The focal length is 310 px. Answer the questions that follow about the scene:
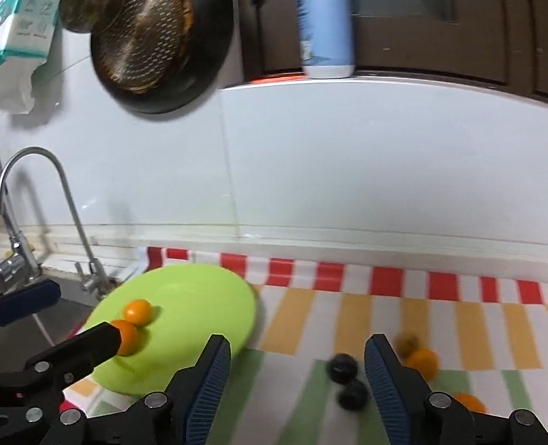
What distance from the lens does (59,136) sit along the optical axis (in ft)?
1.458

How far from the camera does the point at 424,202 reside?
1.101 feet

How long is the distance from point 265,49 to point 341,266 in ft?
1.012

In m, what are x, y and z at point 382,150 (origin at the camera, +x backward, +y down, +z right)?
(-0.325, -0.084, 0.120)

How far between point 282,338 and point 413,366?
0.137 metres

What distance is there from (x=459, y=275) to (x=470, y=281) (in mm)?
17

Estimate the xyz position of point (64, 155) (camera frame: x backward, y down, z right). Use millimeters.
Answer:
(-460, -135, -384)

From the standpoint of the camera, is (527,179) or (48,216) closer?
(527,179)

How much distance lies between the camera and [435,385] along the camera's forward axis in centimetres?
22.0

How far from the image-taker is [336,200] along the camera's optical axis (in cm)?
36.9

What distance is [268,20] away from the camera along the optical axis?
0.350 meters

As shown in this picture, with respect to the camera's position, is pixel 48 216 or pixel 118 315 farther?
pixel 48 216

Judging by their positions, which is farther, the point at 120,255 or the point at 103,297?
the point at 120,255

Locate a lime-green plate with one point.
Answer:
(203, 310)

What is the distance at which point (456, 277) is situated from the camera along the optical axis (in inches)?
13.24

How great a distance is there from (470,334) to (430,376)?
0.092 meters

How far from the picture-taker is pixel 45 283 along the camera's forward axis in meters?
0.152

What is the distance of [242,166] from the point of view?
383mm
